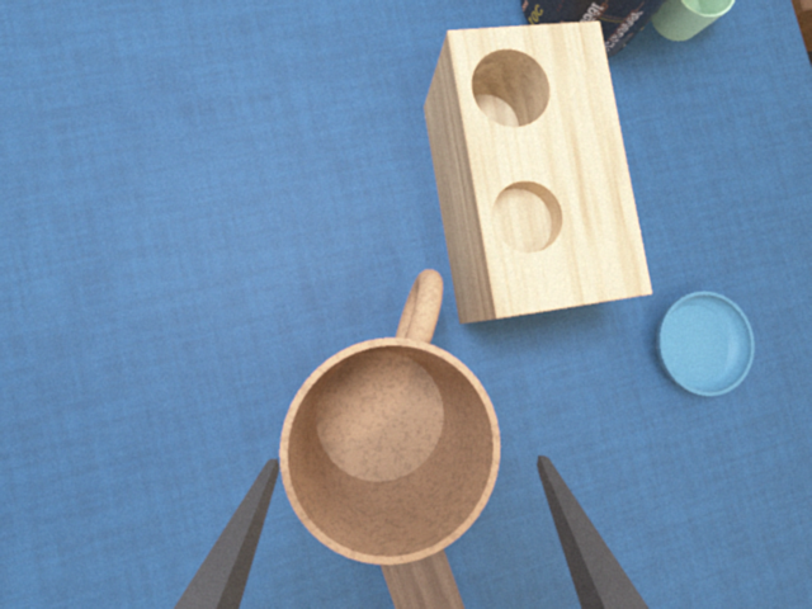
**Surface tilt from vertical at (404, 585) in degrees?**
about 90°

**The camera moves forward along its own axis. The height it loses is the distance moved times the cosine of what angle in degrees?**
about 9°

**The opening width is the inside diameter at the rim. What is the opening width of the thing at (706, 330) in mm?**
about 53 mm

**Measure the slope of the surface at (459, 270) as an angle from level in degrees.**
about 90°

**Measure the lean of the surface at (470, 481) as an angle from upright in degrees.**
about 1°

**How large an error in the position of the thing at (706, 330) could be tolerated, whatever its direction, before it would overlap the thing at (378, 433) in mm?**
about 116 mm

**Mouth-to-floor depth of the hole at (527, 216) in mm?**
about 10 mm

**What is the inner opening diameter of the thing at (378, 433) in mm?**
about 72 mm

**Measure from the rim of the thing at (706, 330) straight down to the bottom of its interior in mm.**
about 9 mm

